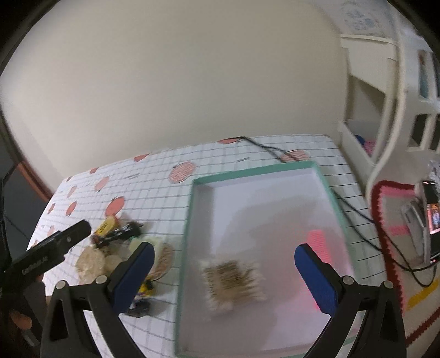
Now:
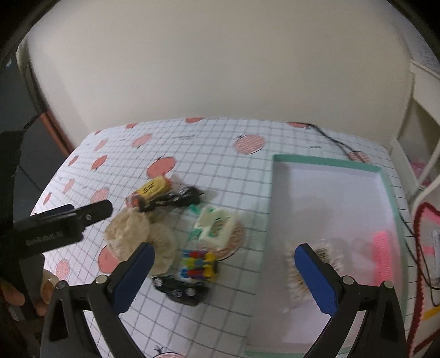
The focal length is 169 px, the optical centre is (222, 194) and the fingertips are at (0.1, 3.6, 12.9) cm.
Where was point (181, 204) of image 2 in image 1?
[127, 237]
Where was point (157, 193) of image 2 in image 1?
[109, 230]
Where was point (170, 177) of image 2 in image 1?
[121, 215]
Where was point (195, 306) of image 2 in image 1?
[139, 317]
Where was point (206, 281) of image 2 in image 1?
[145, 297]
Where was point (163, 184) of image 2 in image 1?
[113, 222]
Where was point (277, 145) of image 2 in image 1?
[205, 168]
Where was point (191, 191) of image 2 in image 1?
[131, 225]
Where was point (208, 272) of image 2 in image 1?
[142, 290]
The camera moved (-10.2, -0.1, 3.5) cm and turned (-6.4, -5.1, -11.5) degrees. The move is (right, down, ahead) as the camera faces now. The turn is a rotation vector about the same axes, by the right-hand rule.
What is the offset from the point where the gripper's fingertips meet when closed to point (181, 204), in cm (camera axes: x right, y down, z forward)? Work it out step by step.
In image 1: (127, 237)
Lens distortion: too large to triangulate
Depth ≈ 25.8 cm
Right of the camera = (x - centre x) × depth / focal length = (181 - 222) × 25.8 / 169 = -6.3 cm
Down from the camera = (y - centre y) × depth / focal length = (204 - 194) × 25.8 / 169 = 1.5 cm
Offset = (right, down, depth) - fingertips = (-6.3, 1.5, 25.8) - (0.1, 3.6, 12.9) = (-6.4, -2.1, 12.9) cm
Between the fingers? no
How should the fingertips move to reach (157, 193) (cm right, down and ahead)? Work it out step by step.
In image 1: (109, 230)
Lens distortion: too large to triangulate
Depth ≈ 27.8 cm
Right of the camera ≈ -11.3 cm
Down from the camera ≈ -0.2 cm
Offset = (right, down, depth) - fingertips = (-11.3, -0.2, 27.8) - (0.1, 3.6, 12.9) = (-11.4, -3.8, 14.9) cm
Between the fingers? no
